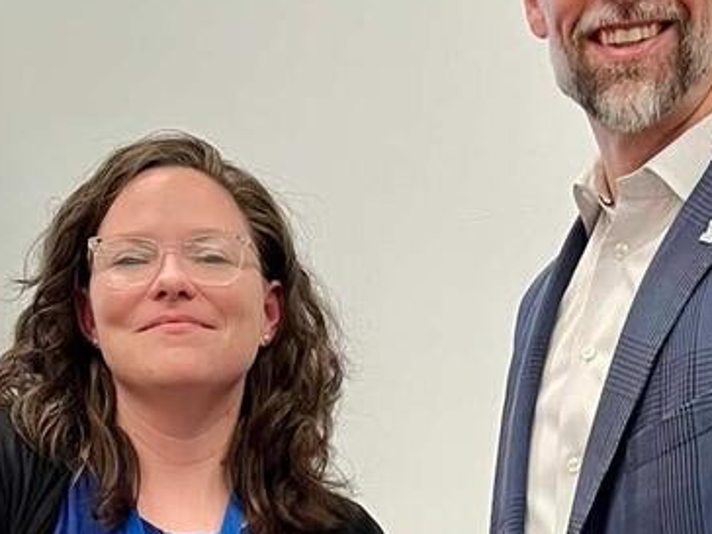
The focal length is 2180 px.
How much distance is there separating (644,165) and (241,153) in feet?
9.50

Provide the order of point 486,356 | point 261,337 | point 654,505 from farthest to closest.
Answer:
point 486,356
point 261,337
point 654,505

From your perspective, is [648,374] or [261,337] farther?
[261,337]

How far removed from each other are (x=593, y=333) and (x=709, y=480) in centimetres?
23

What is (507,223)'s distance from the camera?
4.50 m

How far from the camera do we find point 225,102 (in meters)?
4.73

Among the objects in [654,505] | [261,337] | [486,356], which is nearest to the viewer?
[654,505]

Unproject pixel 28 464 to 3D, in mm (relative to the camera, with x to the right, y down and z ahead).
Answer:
(-333, 201, 2211)

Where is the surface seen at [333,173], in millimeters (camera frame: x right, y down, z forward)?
(-48, -198, 4631)

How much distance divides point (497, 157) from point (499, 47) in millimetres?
228

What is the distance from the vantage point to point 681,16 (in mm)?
1824

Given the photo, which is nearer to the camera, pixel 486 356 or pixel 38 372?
pixel 38 372

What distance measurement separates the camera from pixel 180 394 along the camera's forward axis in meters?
2.21

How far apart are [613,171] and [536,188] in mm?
2591

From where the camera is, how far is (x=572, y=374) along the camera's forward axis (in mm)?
1844

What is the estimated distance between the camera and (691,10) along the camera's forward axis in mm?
1825

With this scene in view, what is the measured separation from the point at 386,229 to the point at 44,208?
2.65 ft

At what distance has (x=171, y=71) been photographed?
188 inches

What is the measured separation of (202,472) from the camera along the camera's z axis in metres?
2.26

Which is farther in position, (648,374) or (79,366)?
(79,366)

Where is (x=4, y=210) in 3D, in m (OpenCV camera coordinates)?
(-0.78, -0.13, 4.88)

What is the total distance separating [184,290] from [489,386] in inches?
92.6

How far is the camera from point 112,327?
7.20 feet
